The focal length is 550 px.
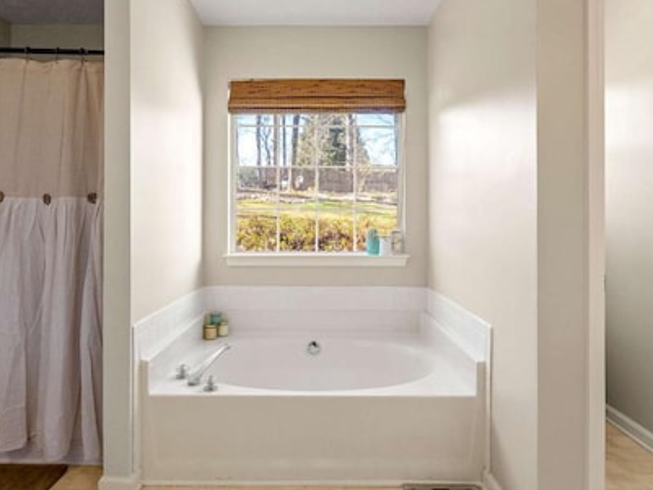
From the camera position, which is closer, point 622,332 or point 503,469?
point 503,469

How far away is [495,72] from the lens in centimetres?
226

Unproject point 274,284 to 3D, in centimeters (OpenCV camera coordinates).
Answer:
(-35, 26, 367)

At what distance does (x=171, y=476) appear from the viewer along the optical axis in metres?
2.46

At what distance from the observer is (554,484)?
1.90 metres

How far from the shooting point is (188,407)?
8.04ft

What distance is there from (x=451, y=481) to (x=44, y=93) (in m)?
2.55

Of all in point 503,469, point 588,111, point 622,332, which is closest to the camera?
point 588,111

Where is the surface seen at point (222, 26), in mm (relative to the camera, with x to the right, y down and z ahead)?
(-690, -1442, 3567)

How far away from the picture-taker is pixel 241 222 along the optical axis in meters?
3.75

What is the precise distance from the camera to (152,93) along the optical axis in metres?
2.53

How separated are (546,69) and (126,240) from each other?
5.69 ft

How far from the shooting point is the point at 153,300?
8.61 ft

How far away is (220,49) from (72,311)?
1.98 m

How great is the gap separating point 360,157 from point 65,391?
229 centimetres

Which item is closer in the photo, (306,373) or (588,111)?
(588,111)

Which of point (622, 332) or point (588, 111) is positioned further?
point (622, 332)

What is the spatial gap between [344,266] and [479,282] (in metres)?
1.27

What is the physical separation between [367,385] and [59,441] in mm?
1724

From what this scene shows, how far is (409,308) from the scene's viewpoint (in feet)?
12.1

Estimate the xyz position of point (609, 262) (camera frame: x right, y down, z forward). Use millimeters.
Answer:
(1658, 101, 3311)

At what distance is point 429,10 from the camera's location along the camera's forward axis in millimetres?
3334

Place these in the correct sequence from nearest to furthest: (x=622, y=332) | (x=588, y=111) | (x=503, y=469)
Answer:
1. (x=588, y=111)
2. (x=503, y=469)
3. (x=622, y=332)
